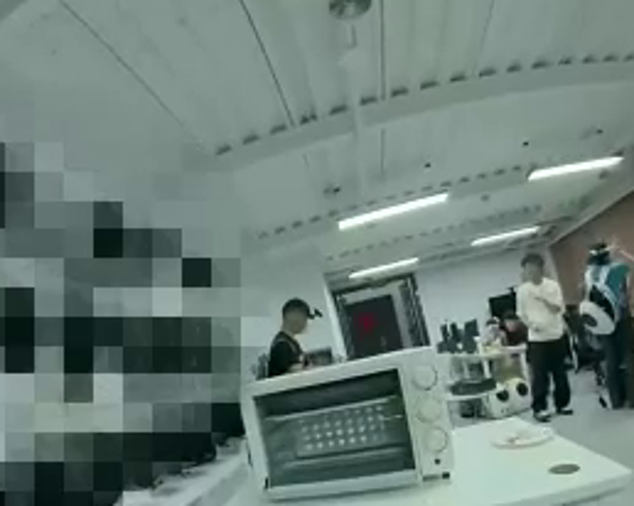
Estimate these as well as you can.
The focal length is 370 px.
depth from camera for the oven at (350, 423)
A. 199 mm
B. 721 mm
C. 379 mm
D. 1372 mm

B.

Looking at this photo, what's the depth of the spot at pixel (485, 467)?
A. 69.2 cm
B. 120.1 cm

A.

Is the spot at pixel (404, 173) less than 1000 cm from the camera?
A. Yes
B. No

A.

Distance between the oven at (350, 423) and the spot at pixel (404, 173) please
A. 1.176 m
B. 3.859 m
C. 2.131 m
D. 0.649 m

B.

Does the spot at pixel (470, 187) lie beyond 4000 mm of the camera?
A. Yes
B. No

A.

